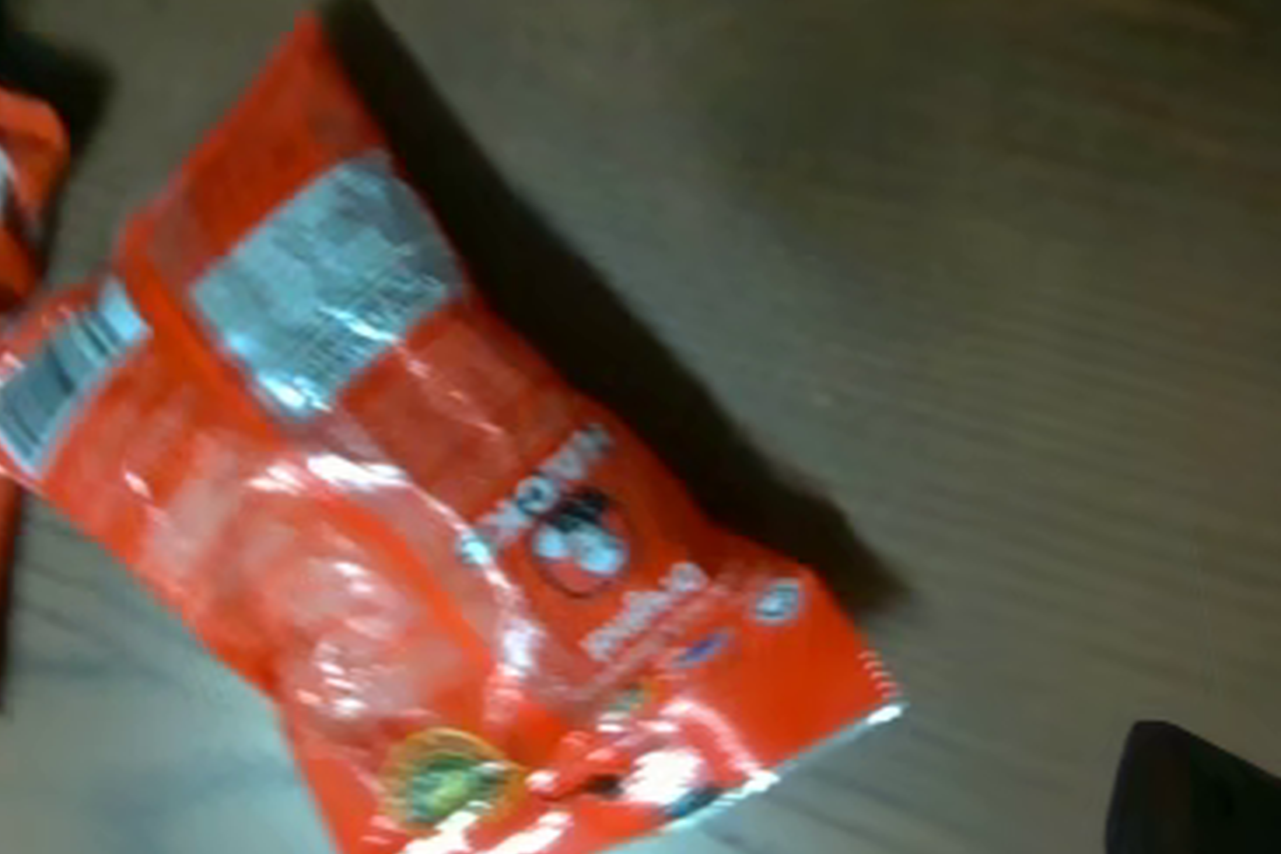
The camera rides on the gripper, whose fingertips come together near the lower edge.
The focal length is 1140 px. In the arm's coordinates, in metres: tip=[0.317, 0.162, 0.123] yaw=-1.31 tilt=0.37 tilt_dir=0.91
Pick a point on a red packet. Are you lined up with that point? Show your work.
Red packet: pixel (554, 666)
Where the gripper would land: (645, 556)
Error right in the picture ≈ -0.015 m
Error up in the picture ≈ -0.021 m
Picture right, in the arm's axes = (cos(yaw), sin(yaw)) = (cos(-1.31), sin(-1.31)) = (0.258, -0.966)
Picture up, in the arm's axes = (-sin(yaw), cos(yaw)) = (0.966, 0.258)
Move = error right × picture right + error up × picture up = -0.015 × (0.258, -0.966) + (-0.021) × (0.966, 0.258) = (-0.024, 0.009) m
Goal = tip + move = (0.317, 0.162) + (-0.024, 0.009) = (0.293, 0.171) m
Length of the move = √((-0.024)² + 0.009²) = 0.026 m
Lined up (within 0.02 m)? 0.026 ≥ 0.02, so no
